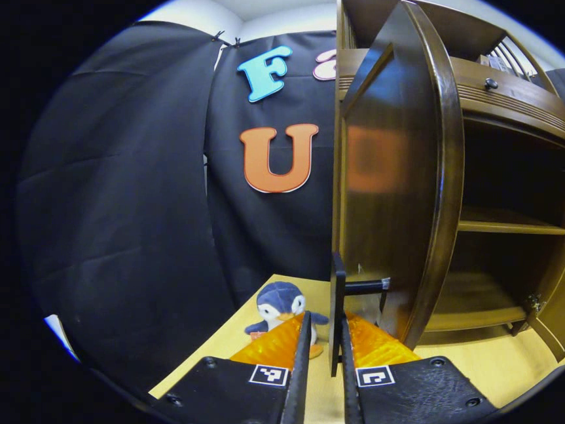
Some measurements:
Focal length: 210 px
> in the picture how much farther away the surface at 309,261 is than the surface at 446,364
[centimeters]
78 cm.
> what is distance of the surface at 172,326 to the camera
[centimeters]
61 cm.
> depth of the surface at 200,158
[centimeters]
73 cm.
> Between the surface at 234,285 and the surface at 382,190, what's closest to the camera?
The surface at 382,190.
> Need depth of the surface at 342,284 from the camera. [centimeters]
11 cm.
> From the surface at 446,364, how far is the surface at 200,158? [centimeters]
83 cm.
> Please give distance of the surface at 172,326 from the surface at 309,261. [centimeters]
65 cm.
